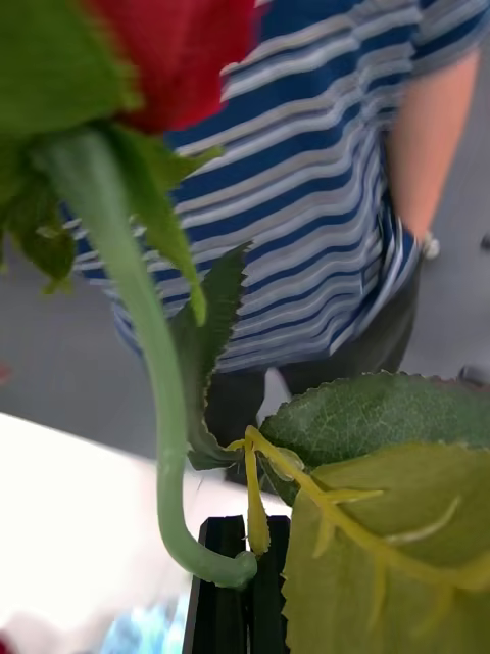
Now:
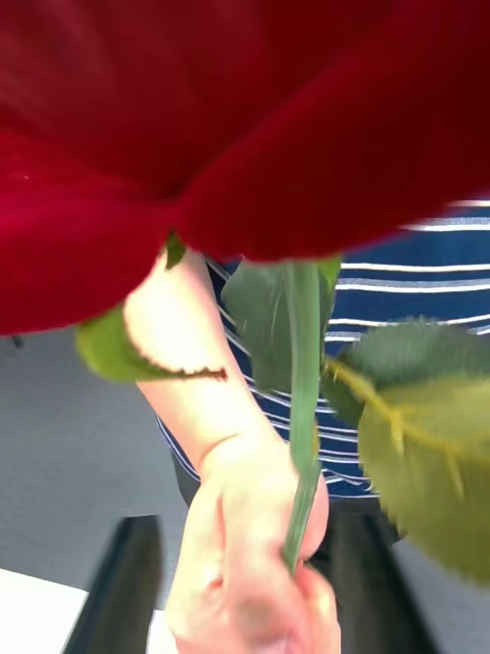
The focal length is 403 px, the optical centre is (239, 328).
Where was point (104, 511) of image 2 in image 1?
[139, 398]
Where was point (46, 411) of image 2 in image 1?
[89, 311]
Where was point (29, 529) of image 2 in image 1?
[77, 409]
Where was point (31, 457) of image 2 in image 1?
[77, 351]
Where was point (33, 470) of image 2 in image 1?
[79, 362]
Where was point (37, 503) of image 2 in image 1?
[83, 389]
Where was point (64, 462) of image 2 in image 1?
[105, 356]
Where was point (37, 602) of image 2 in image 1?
[45, 444]
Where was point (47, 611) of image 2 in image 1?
[52, 451]
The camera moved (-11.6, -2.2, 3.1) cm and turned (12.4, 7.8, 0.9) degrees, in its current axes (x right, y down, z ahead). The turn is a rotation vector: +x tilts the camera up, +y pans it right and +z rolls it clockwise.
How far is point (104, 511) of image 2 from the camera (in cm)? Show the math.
Same point in image 1: (139, 398)
Lens distortion: small
Corrected for the turn = (139, 398) rotated by (-12.4, -7.8, -0.9) degrees = (71, 501)
Parallax in x = 71 - 104 = -33 px
Pixels from centre = 71 - 239 = -168 px
Depth = (focal length * move right - pixels from centre * move ahead) / parallax = (403 * (-11.6) - (-168) * 3.1) / (-33) = (-4674.8 - (-520.8)) / (-33) = -4154 / (-33) = 125.9 cm
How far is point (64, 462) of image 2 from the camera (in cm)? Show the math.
Same point in image 1: (105, 356)
Lens distortion: small
Corrected for the turn = (105, 356) rotated by (-12.4, -7.8, -0.9) degrees = (35, 454)
Parallax in x = 35 - 64 = -29 px
Pixels from centre = 35 - 239 = -204 px
Depth = (focal length * move right - pixels from centre * move ahead) / parallax = (403 * (-11.6) - (-204) * 3.1) / (-29) = (-4674.8 - (-632.4)) / (-29) = -4042.4 / (-29) = 139.4 cm
